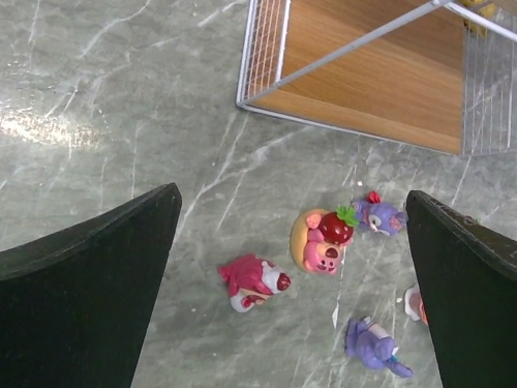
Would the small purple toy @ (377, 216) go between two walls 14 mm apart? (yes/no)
no
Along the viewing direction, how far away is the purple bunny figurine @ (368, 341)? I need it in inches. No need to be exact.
15 in
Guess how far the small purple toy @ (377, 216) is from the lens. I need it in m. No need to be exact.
0.40 m
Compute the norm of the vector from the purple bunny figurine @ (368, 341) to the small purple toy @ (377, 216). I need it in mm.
118 mm
